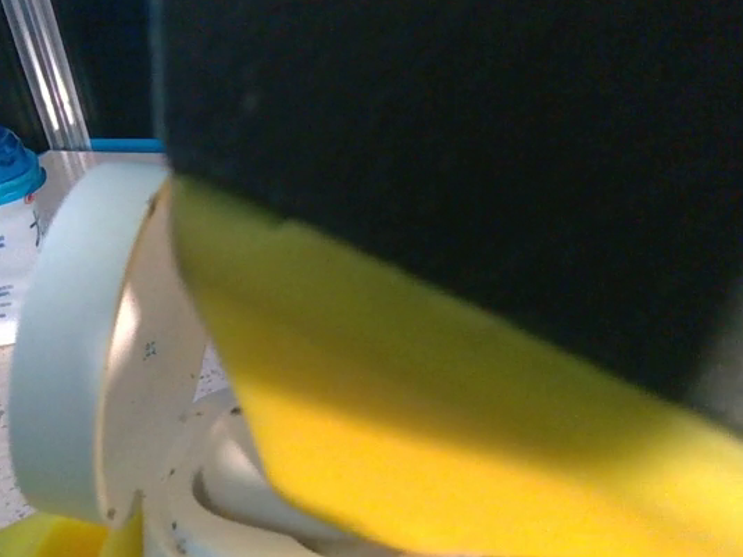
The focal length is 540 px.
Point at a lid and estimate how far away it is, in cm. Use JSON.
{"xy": [110, 345], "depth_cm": 4.3}
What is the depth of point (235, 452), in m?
0.06
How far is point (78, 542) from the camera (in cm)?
6.8
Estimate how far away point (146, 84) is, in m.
0.66
